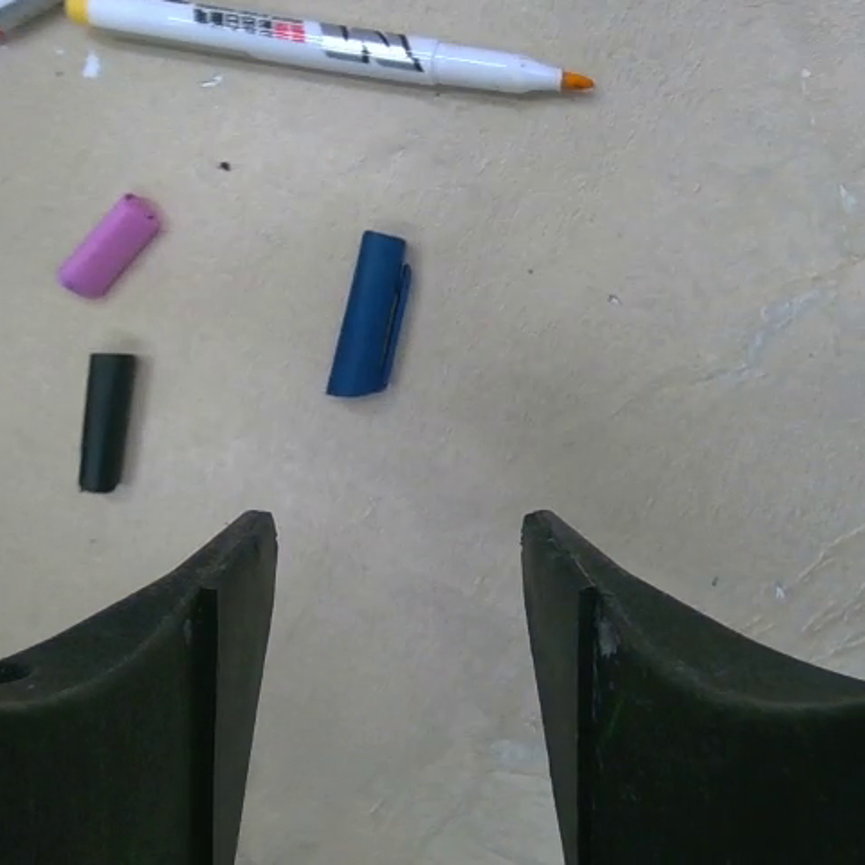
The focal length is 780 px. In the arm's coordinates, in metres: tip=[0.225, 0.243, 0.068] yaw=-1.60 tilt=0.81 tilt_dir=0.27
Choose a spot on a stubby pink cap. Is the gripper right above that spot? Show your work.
Stubby pink cap: pixel (109, 245)
Where the gripper would land: (462, 479)
Gap right in the image ≈ -0.094 m
Gap up in the image ≈ 0.061 m
Image right, in the arm's axes = (cos(yaw), sin(yaw)) = (cos(-1.60), sin(-1.60)) = (-0.029, -1.000)
Image up, in the arm's axes = (-sin(yaw), cos(yaw)) = (1.000, -0.029)
Move = gap right × image right + gap up × image up = -0.094 × (-0.029, -1.000) + 0.061 × (1.000, -0.029) = (0.064, 0.092) m
Target = tip + move = (0.225, 0.243) + (0.064, 0.092) = (0.289, 0.335) m
Length of the move = √(0.064² + 0.092²) = 0.112 m
Lined up (within 0.02 m)? 0.112 ≥ 0.02, so no
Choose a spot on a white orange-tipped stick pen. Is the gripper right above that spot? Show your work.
White orange-tipped stick pen: pixel (332, 42)
Where the gripper would land: (462, 479)
Gap right in the image ≈ -0.028 m
Gap up in the image ≈ 0.105 m
Image right, in the arm's axes = (cos(yaw), sin(yaw)) = (cos(-1.60), sin(-1.60)) = (-0.029, -1.000)
Image up, in the arm's axes = (-sin(yaw), cos(yaw)) = (1.000, -0.029)
Move = gap right × image right + gap up × image up = -0.028 × (-0.029, -1.000) + 0.105 × (1.000, -0.029) = (0.106, 0.025) m
Target = tip + move = (0.225, 0.243) + (0.106, 0.025) = (0.331, 0.268) m
Length of the move = √(0.106² + 0.025²) = 0.109 m
Lined up (within 0.02 m)? 0.109 ≥ 0.02, so no
